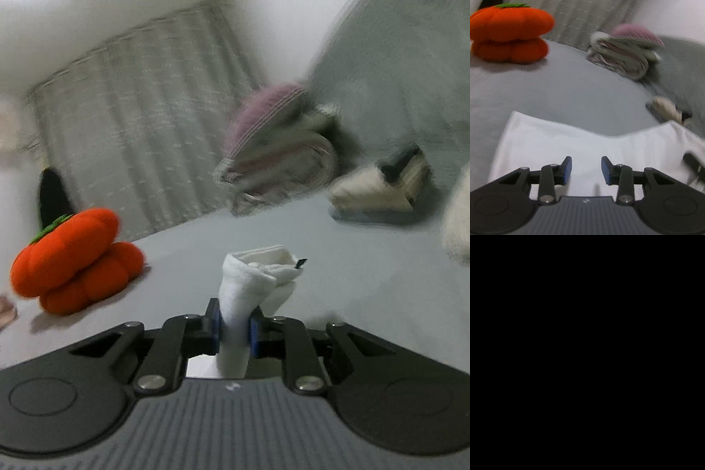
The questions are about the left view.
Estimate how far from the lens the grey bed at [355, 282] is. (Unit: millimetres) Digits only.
304
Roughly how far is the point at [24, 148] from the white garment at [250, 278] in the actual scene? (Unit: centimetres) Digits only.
288.8
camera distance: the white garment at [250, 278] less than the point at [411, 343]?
Yes.
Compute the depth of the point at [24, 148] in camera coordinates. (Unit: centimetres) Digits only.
193.5
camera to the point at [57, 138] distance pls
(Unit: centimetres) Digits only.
214.3
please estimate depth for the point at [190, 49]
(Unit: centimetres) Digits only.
218.4
